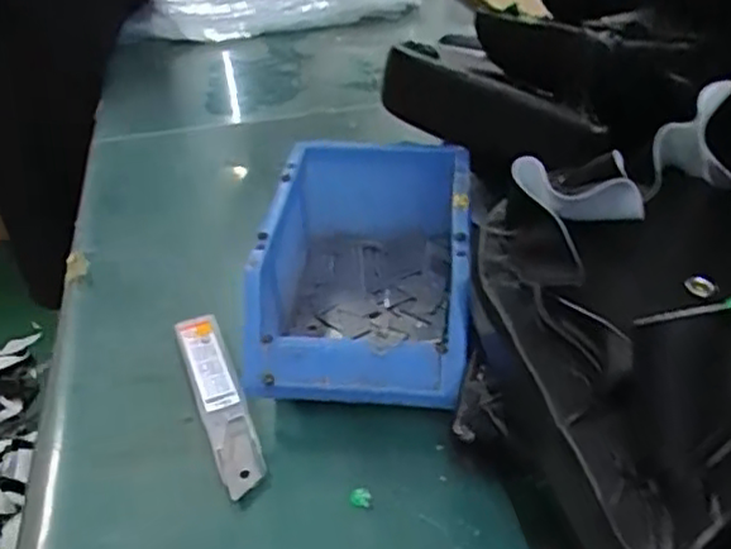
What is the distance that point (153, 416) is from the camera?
407 millimetres

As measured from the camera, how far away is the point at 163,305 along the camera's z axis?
1.548 feet

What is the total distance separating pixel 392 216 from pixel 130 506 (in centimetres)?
25.3

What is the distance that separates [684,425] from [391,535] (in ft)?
0.555

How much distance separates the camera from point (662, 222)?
1.181 ft

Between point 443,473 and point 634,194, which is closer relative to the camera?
point 634,194

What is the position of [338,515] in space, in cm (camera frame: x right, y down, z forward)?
(-1.3, 11.7, 35.3)

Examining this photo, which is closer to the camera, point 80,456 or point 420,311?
point 80,456

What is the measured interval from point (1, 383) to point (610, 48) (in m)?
1.290

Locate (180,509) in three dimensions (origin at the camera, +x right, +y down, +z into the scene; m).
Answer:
(-0.092, 0.117, 0.362)

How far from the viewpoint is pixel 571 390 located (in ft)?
0.886

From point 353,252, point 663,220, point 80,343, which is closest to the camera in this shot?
point 663,220

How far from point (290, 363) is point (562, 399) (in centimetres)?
16.3

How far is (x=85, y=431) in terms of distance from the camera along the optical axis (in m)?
0.402

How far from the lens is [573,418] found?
0.852 ft

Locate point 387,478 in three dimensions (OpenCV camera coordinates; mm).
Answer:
(11, 104, 369)

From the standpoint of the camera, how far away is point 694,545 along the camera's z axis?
0.220 metres

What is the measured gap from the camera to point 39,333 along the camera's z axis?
1.429 metres

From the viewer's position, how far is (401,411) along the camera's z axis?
383 millimetres

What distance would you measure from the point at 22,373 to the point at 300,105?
950 millimetres

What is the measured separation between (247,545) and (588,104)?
0.962ft

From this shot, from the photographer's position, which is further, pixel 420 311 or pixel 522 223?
pixel 420 311

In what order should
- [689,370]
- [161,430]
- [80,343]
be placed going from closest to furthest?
1. [689,370]
2. [161,430]
3. [80,343]
